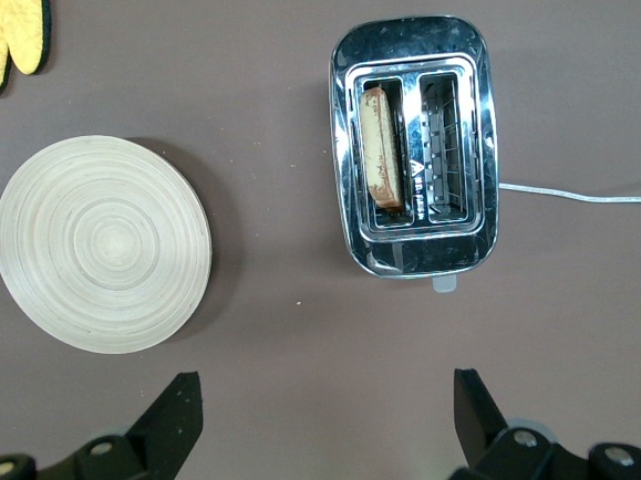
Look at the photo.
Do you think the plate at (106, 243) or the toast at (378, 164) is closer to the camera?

The toast, I think.

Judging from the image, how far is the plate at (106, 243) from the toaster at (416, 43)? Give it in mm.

Roughly 505 millimeters.

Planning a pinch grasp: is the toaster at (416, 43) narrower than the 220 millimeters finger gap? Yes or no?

Yes

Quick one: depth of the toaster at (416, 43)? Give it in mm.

Roughly 391 millimeters from the viewpoint.

